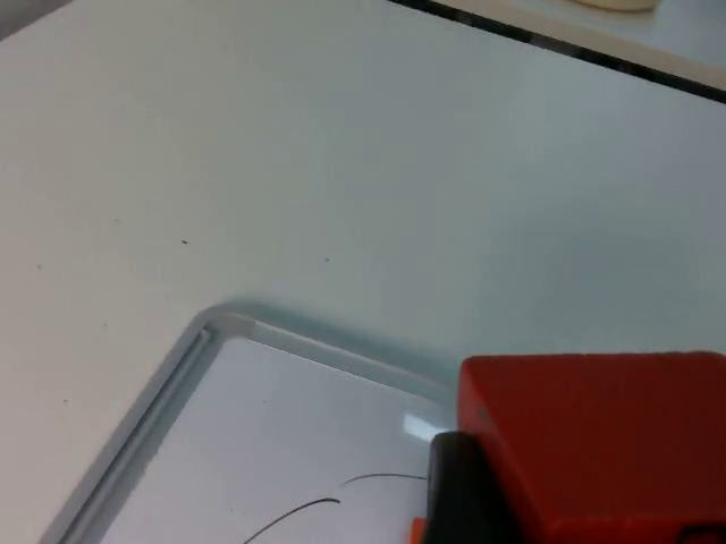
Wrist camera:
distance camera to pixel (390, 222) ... 0.399m
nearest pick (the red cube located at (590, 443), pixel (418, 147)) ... the red cube located at (590, 443)
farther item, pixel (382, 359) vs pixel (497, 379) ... pixel (382, 359)
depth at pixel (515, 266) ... 0.386m
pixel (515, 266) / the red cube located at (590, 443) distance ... 0.288m
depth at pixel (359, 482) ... 0.263m
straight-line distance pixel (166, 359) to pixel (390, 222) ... 0.158m
